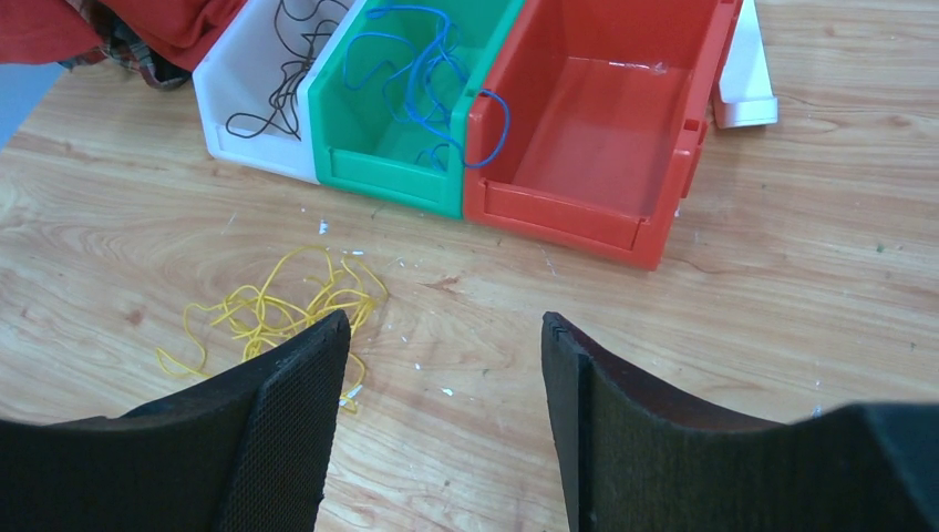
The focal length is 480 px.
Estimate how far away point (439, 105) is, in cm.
38.5
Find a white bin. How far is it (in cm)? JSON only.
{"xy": [236, 77], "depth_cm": 38.8}
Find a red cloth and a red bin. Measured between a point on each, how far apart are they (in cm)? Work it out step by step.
Red cloth: pixel (47, 33), depth ≈ 33.2 cm
Red bin: pixel (605, 72), depth ≈ 35.6 cm
Difference across the image ≈ 39.9 cm
Depth difference = 35.6 - 33.2 = 2.4 cm
Distance = sqrt(difference across the image^2 + depth difference^2) = sqrt(39.9^2 + 2.4^2) = 40.0 cm
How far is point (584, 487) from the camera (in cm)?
9.6
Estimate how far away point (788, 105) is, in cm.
30.8
